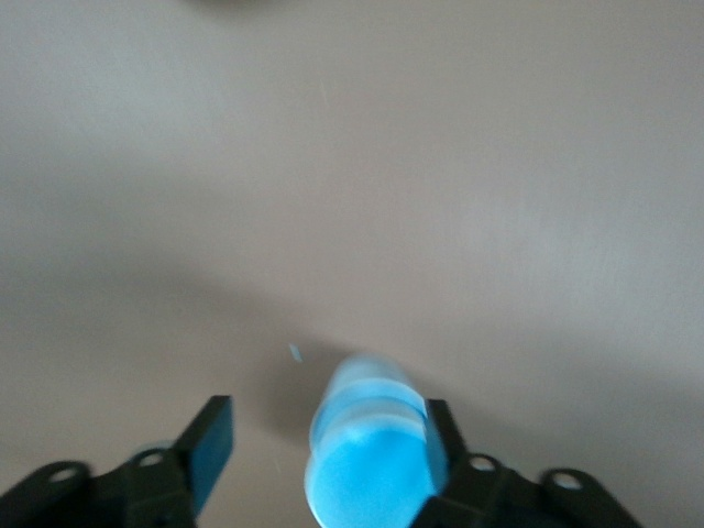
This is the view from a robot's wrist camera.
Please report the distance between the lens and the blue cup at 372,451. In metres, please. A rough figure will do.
0.20
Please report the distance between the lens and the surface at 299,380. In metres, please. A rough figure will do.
0.33
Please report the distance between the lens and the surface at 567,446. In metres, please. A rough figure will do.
0.34
